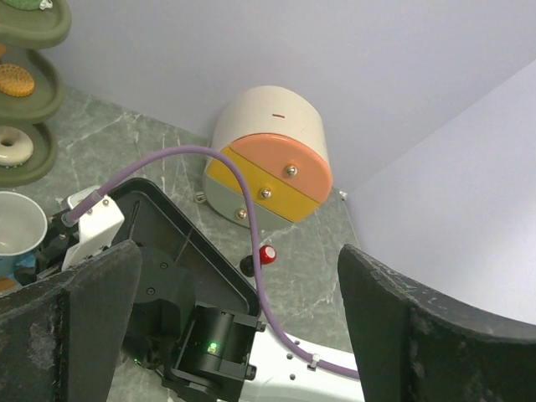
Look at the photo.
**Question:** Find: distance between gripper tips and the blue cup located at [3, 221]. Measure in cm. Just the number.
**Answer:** 41.5

